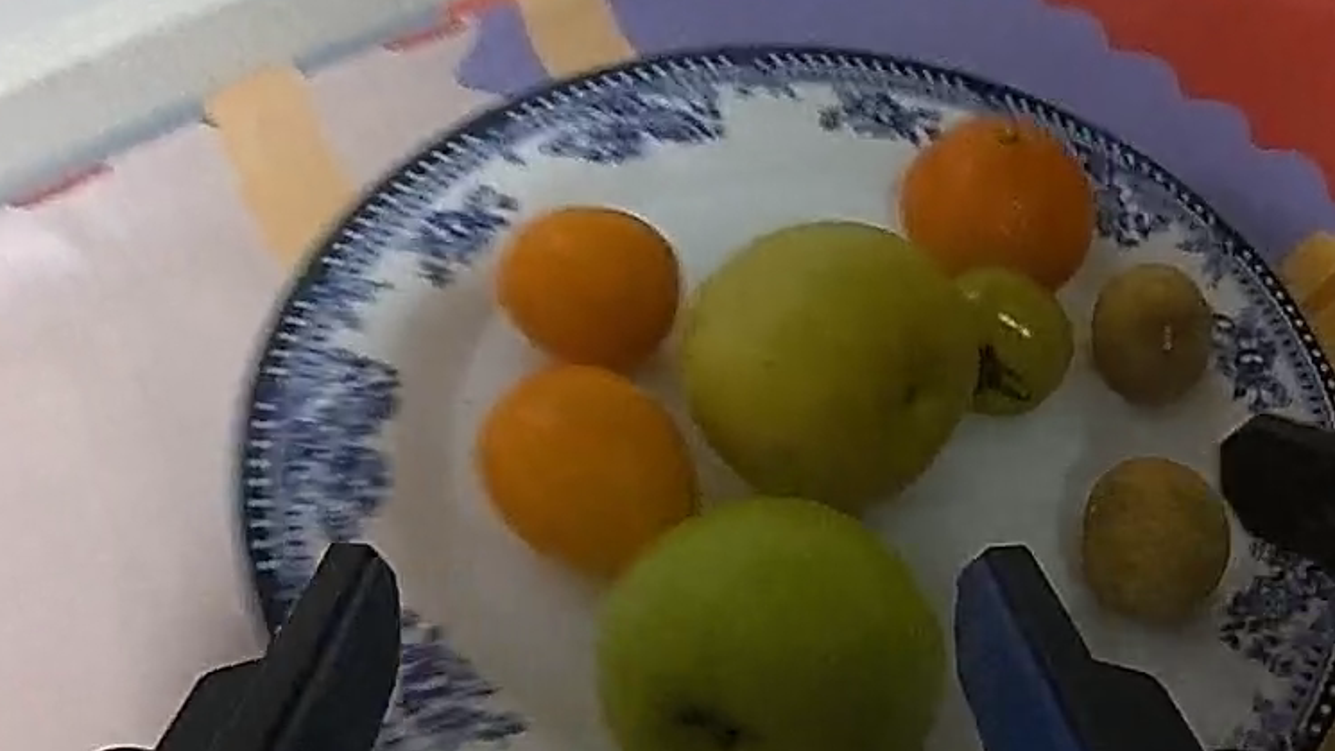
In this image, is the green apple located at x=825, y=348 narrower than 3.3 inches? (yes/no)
yes
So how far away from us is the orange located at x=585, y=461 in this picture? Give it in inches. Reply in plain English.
6.8 inches or so.
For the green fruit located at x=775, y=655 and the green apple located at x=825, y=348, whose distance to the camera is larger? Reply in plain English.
The green apple is farther.
